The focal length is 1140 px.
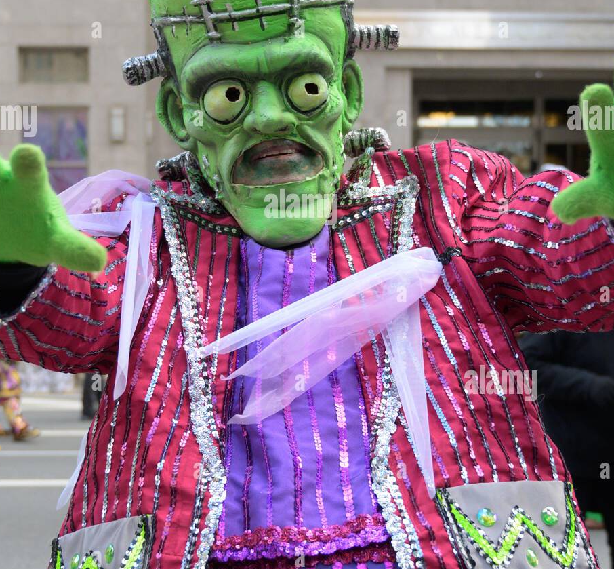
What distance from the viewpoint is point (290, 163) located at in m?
2.26

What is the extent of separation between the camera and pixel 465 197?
7.73 feet

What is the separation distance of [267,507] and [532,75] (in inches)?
706

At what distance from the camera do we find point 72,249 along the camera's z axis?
6.01ft

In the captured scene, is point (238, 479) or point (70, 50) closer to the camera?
point (238, 479)

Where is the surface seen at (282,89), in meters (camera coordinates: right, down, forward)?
(-0.05, -0.39, 2.25)

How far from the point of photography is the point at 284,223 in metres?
2.25

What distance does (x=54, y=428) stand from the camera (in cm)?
1151

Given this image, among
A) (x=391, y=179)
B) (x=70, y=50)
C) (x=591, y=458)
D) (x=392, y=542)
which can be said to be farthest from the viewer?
(x=70, y=50)

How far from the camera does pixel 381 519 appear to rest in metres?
2.05

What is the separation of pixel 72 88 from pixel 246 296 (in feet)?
52.6

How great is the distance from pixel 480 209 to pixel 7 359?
993 millimetres

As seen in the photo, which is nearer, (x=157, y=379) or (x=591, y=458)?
(x=157, y=379)

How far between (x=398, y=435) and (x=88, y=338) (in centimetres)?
62

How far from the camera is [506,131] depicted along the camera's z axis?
20.6 m

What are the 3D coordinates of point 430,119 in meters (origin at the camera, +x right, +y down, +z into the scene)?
(2.26, -3.03, 20.77)

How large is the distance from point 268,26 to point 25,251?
0.70 metres

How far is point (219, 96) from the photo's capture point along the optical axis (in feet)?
7.35

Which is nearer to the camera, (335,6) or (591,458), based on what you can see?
(335,6)

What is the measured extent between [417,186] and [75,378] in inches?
525

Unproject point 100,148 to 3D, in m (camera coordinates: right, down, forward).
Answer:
(-3.21, -2.12, 17.62)

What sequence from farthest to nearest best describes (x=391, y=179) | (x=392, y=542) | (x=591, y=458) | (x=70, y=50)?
(x=70, y=50)
(x=591, y=458)
(x=391, y=179)
(x=392, y=542)

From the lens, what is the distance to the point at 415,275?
2.21 metres
